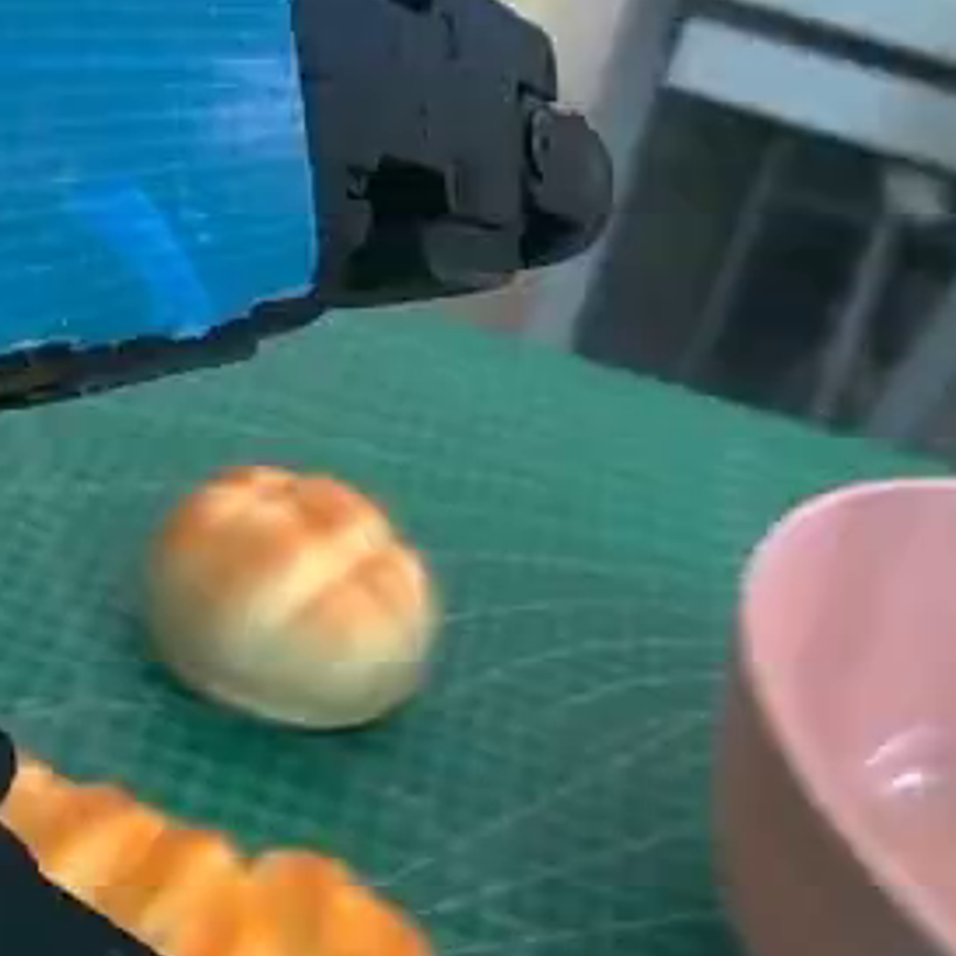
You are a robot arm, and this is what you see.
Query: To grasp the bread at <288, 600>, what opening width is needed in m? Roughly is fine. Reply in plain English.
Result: I'd estimate 0.07 m.
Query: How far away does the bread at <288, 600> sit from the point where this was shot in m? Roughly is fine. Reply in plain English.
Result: It's 0.34 m away.
